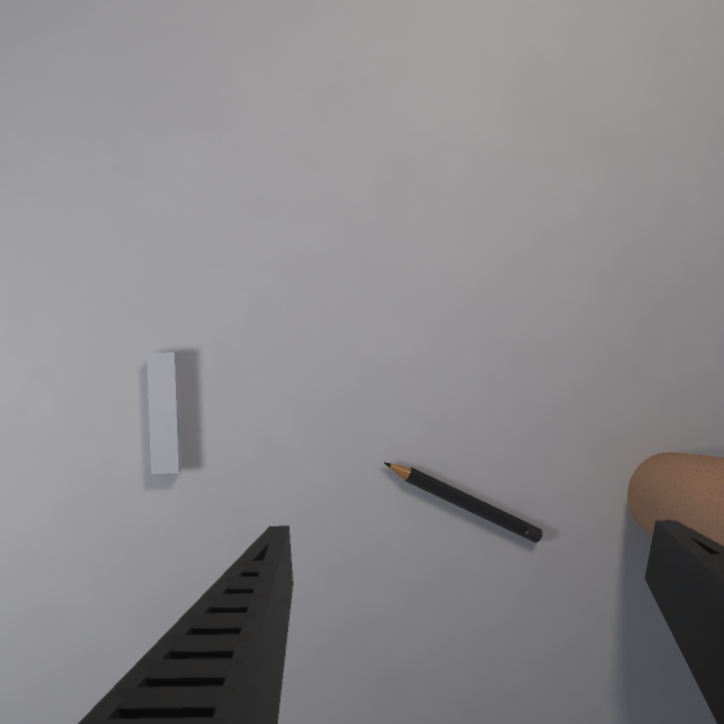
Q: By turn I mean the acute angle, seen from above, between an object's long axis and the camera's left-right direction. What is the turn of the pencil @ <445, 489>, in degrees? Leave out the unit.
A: 26
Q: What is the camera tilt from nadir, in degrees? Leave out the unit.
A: 6
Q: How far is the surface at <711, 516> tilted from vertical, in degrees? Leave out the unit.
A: 2
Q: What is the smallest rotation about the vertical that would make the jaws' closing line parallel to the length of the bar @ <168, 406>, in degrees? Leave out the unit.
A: 89
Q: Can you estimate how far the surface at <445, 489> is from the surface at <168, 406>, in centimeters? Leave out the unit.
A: 17.3
